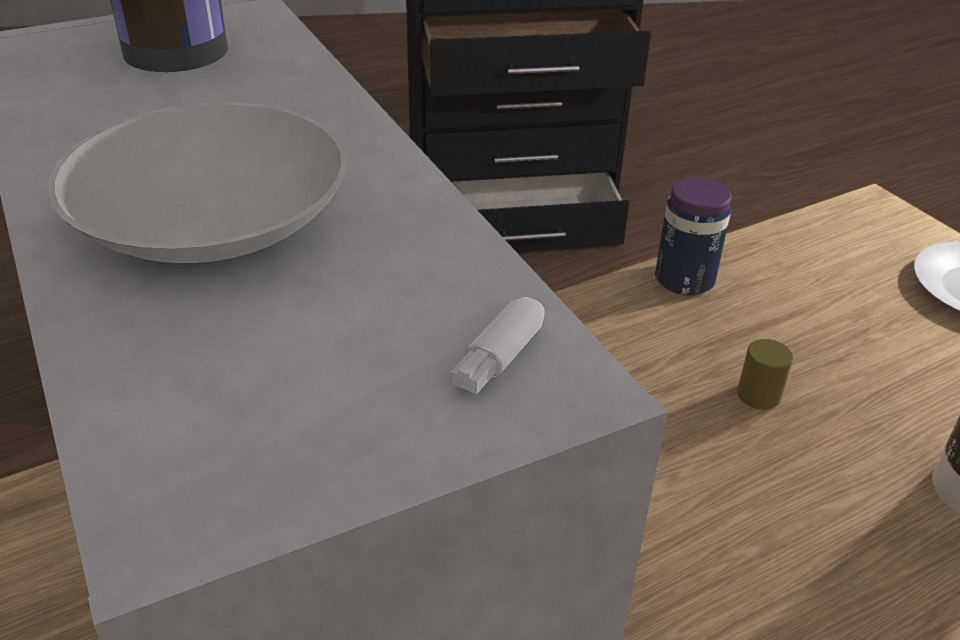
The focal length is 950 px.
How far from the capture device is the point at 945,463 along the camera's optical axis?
0.92m

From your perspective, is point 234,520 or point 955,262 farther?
point 955,262

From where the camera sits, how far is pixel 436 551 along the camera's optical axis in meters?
0.35

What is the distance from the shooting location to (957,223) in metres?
2.65

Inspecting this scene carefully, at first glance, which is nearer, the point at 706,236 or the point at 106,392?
the point at 106,392

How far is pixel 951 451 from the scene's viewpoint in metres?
0.91

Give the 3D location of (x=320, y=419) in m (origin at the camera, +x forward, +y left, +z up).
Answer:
(0.360, 0.060, -0.038)

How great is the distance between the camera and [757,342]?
1013 millimetres

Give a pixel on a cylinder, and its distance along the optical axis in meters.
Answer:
(764,374), 0.992 meters

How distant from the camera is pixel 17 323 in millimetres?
2222

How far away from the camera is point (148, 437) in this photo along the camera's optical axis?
0.35m

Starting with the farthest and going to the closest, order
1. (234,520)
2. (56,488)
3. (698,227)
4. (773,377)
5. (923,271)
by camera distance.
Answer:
1. (923,271)
2. (698,227)
3. (773,377)
4. (56,488)
5. (234,520)

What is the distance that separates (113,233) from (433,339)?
0.532 ft

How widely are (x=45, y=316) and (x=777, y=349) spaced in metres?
0.78

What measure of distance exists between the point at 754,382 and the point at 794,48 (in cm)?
295.2

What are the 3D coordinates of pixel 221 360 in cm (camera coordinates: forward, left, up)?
(38.5, 10.5, -1.6)

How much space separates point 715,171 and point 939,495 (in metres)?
2.03

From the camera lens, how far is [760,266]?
123.2 centimetres
